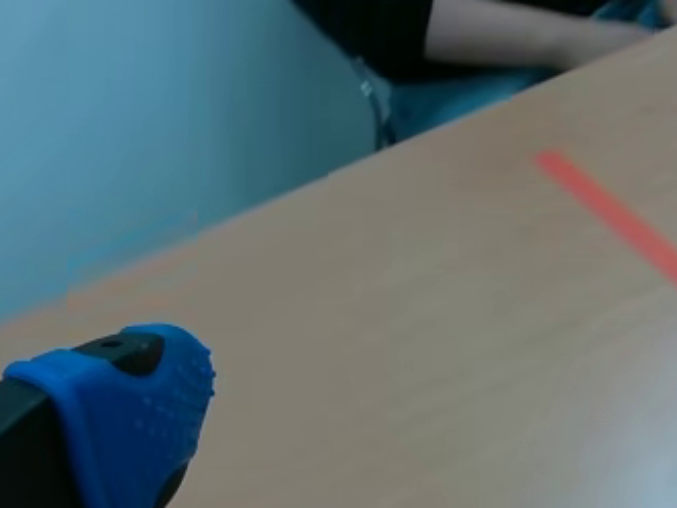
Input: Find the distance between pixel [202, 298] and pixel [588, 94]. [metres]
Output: 0.355
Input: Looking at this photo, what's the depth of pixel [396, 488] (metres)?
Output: 0.419
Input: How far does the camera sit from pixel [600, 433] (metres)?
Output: 0.401
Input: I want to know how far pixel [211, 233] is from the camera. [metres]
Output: 0.672
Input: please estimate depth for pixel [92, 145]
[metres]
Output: 1.046
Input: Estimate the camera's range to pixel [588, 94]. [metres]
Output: 0.665
